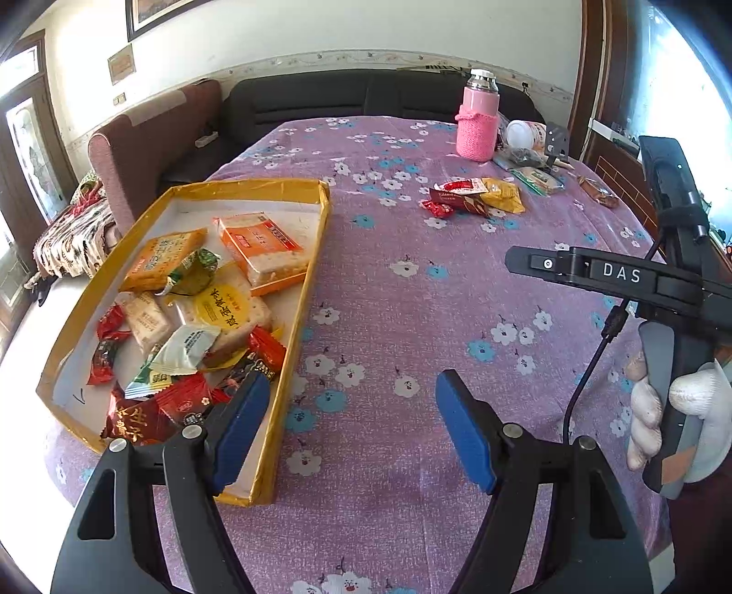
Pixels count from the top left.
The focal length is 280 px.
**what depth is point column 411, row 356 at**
20.6 centimetres

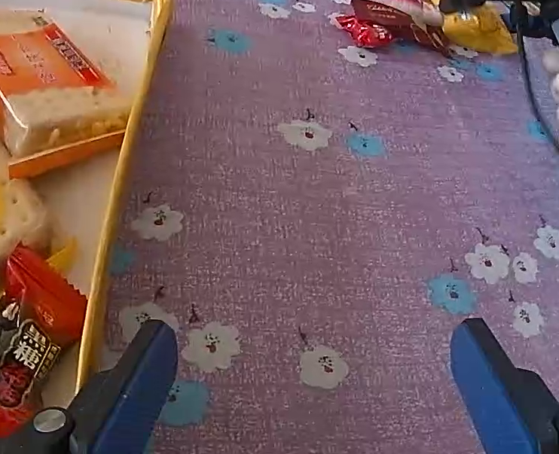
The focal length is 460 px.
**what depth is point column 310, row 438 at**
14.6 centimetres

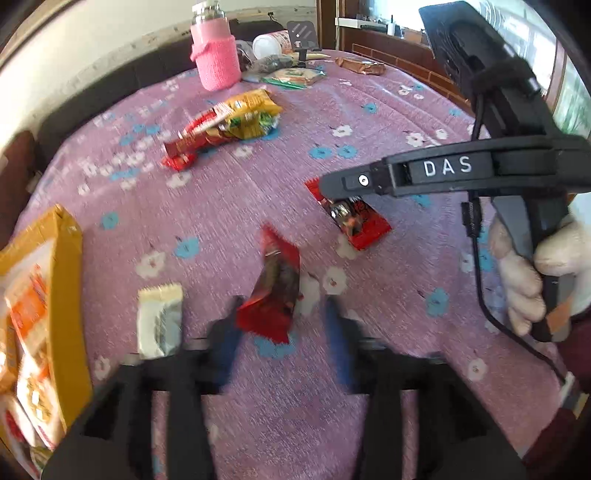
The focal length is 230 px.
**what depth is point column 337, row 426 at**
8.9 centimetres

